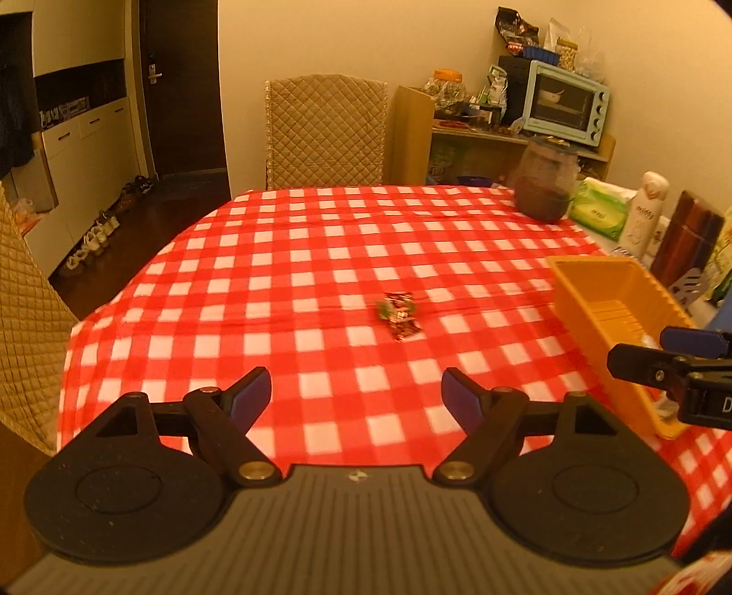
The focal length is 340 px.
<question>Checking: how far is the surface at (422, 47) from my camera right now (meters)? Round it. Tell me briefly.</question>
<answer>The surface at (422, 47) is at a depth of 1.14 meters.</answer>
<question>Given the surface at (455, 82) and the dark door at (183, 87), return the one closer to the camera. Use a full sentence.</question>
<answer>Out of the surface at (455, 82) and the dark door at (183, 87), closest to the camera is the surface at (455, 82).</answer>
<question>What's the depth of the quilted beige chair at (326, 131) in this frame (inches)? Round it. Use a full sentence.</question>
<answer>The quilted beige chair at (326, 131) has a depth from the camera of 44 inches.</answer>
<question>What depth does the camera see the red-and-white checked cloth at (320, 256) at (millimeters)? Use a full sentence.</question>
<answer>Looking through the camera, the red-and-white checked cloth at (320, 256) is about 480 millimeters away.</answer>
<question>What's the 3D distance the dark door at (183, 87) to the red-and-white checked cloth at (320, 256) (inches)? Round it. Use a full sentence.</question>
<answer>The estimated distance from the red-and-white checked cloth at (320, 256) to the dark door at (183, 87) is 112 inches.</answer>
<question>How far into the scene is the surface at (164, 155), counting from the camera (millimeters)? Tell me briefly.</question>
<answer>The depth of the surface at (164, 155) is 2633 millimeters.</answer>
